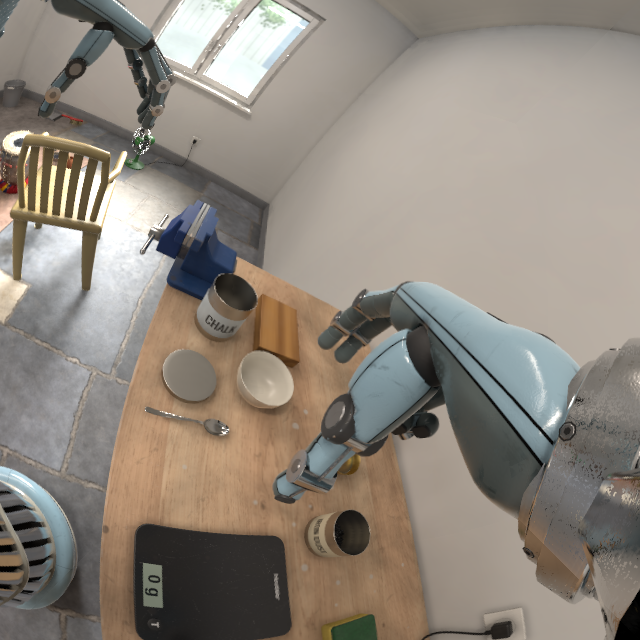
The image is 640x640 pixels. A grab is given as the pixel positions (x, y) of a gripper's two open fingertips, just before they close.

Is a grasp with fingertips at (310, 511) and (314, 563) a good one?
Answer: No

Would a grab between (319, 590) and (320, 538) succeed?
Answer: No

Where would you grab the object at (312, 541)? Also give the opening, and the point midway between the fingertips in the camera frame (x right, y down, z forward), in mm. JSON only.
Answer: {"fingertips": [[323, 510], [330, 561]], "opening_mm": 89, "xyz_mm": [11, 340, 370]}

